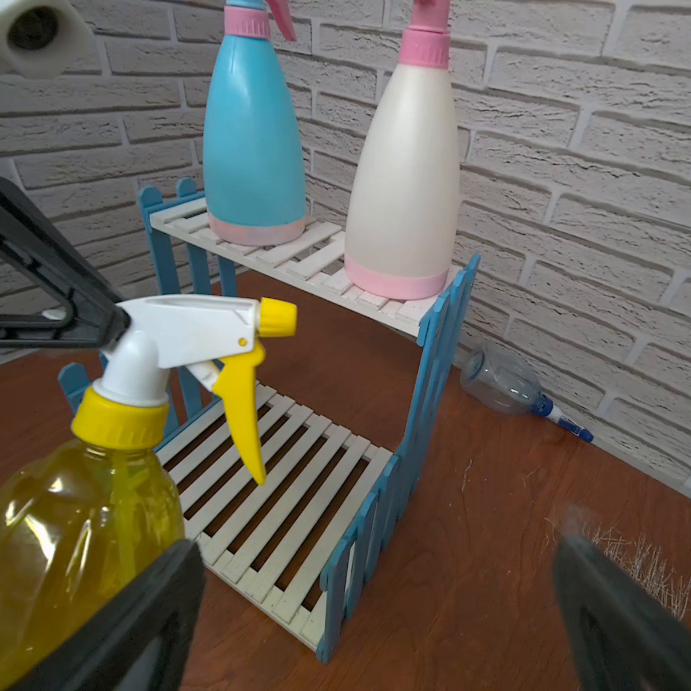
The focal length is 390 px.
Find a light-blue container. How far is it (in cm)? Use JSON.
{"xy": [253, 169], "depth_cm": 30.2}
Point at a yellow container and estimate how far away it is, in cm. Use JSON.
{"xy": [84, 516], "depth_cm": 13.8}
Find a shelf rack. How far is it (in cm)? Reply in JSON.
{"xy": [364, 531], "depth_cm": 30.7}
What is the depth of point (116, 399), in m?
0.15
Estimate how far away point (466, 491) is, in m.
0.51
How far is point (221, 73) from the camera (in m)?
0.28
